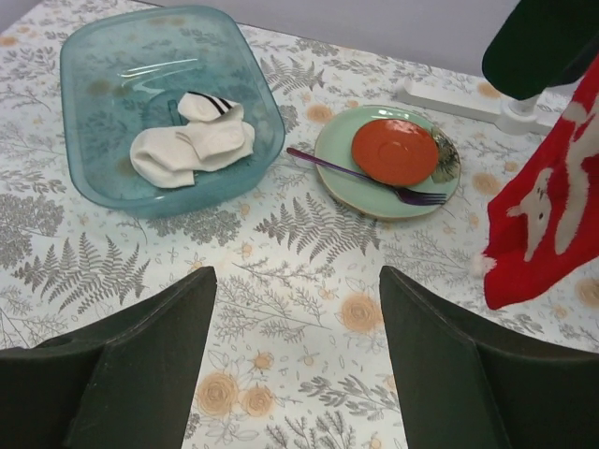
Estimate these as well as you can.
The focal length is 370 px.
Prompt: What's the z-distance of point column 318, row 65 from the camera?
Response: 627 mm.

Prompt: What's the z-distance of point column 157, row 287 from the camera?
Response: 421 mm.

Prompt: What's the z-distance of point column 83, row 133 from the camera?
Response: 537 mm.

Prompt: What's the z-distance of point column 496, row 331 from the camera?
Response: 82 mm.

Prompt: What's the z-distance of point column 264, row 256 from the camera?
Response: 444 mm.

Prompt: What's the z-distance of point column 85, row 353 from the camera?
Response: 63 mm.

